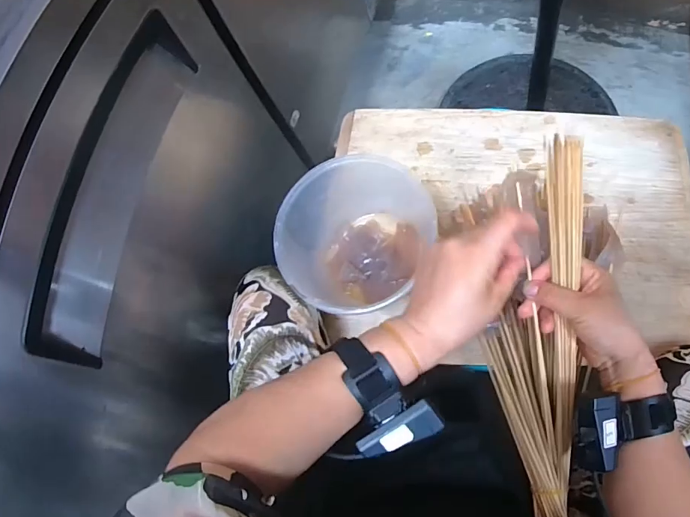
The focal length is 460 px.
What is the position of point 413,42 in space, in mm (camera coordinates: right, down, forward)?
(156, -564, 1109)

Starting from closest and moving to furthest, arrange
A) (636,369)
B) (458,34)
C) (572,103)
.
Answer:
(636,369), (572,103), (458,34)

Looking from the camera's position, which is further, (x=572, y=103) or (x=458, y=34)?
(x=458, y=34)

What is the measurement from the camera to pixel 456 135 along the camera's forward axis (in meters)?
0.59

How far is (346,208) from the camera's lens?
562 mm

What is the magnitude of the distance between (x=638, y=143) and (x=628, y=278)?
7.60 inches

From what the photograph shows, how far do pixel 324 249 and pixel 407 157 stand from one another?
165 mm

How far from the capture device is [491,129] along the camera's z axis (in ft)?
1.89

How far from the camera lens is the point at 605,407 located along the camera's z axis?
30.8 cm

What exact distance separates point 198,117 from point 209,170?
2.80 inches

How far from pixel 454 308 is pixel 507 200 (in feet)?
0.41

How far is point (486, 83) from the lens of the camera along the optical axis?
974 millimetres

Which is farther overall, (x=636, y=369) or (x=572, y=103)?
(x=572, y=103)

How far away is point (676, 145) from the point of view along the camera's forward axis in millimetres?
500

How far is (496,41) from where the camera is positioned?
1044 mm

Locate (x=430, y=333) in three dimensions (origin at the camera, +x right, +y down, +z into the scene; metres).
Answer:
(0.062, 0.057, 0.340)

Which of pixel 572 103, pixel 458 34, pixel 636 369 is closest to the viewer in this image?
pixel 636 369

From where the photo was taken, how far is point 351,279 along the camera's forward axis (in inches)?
21.95

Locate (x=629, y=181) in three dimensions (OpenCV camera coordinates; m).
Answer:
(0.362, -0.096, 0.504)

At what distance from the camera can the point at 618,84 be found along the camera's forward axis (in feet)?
3.08

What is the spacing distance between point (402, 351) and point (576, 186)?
210 millimetres

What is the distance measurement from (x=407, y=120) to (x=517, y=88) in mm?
484
